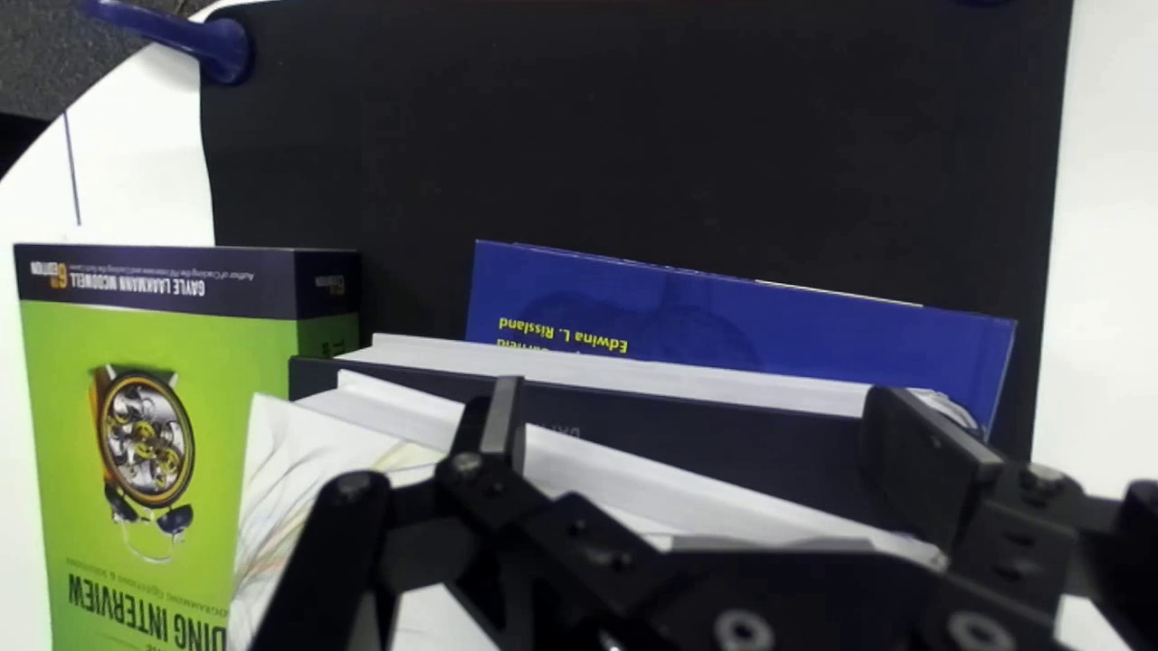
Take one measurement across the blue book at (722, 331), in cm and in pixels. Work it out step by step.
Real size: about 18.5 cm
Edge pixels: (472, 290), (1004, 378)
Apparent size = sqrt((1004 - 472)^2 + (378 - 290)^2) = 539 px
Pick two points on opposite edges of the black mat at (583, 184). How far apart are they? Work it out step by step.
Real size: about 38.0 cm
Edge pixels: (205, 150), (1050, 228)
Apparent size = sqrt((1050 - 205)^2 + (228 - 150)^2) = 849 px
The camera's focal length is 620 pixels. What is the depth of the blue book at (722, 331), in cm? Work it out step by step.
Depth = focal length * real size / apparent size = 620 * 18.5 / 539 = 21.3 cm
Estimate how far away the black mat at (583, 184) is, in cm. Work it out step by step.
Depth = focal length * real size / apparent size = 620 * 38.0 / 849 = 27.8 cm
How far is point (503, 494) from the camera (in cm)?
10.6
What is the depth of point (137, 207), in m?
0.351
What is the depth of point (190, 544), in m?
0.293
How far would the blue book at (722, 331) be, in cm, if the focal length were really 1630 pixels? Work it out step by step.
Depth = focal length * real size / apparent size = 1630 * 18.5 / 539 = 55.9 cm
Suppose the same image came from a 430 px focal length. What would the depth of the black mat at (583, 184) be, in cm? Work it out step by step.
Depth = focal length * real size / apparent size = 430 * 38.0 / 849 = 19.2 cm
